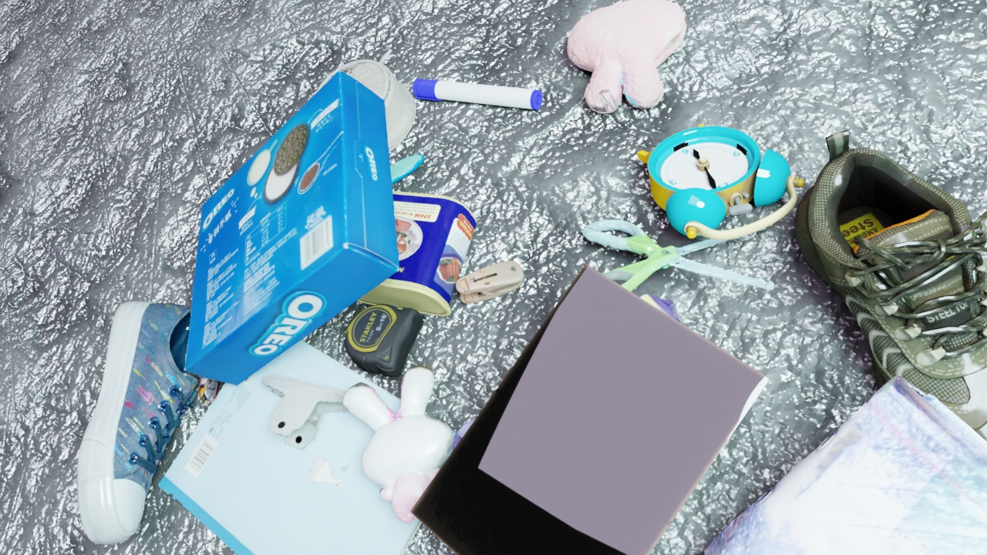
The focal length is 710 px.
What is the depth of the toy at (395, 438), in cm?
55.7
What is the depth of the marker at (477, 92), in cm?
70.6
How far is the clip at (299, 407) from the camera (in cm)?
61.4
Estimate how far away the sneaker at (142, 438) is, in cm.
66.1
